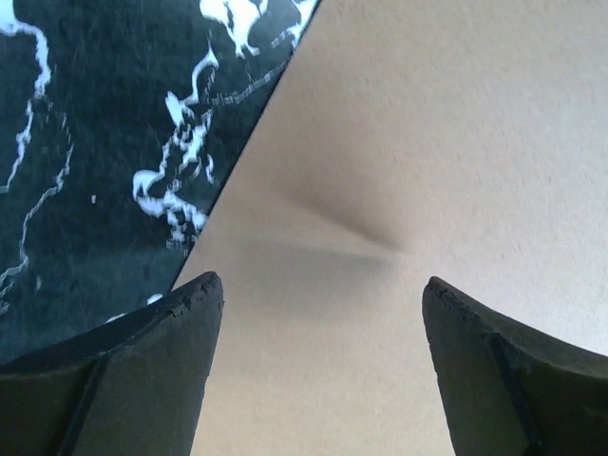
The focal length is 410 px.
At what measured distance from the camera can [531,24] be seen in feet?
0.453

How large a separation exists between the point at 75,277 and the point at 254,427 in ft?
0.375

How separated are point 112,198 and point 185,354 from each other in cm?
6.4

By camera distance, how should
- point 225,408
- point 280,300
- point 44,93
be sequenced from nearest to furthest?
point 44,93, point 280,300, point 225,408

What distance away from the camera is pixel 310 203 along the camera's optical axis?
0.162m

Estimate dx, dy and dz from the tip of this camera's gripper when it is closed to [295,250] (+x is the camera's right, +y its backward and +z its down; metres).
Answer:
(-0.010, -0.019, -0.010)

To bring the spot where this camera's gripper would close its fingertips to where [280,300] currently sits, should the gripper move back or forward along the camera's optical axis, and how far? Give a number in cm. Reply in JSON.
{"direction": "forward", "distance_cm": 2.4}

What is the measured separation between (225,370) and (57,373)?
135 millimetres

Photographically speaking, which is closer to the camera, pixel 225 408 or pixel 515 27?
pixel 515 27

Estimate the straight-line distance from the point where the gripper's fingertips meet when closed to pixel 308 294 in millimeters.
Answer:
24

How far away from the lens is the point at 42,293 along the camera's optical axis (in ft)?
0.514

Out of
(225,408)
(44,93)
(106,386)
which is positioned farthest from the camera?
(225,408)

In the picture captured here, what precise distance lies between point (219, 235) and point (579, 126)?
148 mm

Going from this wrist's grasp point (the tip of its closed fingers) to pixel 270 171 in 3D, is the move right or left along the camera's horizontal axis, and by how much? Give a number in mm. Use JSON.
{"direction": "left", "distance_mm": 19}

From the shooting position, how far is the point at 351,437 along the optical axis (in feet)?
0.711

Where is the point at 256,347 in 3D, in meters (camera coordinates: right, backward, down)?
(-0.021, -0.183, 0.053)

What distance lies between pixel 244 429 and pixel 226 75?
17.0 cm

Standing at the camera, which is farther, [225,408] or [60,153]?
[225,408]

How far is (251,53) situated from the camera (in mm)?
130

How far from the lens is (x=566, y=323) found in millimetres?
185

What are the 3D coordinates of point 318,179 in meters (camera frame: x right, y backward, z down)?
(0.006, -0.158, -0.019)

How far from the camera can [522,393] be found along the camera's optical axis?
0.070 meters

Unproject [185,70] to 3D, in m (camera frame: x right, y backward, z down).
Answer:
(-0.036, -0.127, -0.048)

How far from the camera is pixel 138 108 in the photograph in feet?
0.426

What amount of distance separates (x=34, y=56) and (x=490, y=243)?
171mm

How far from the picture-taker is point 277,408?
20.3 centimetres

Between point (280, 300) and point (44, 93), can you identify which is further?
point (280, 300)
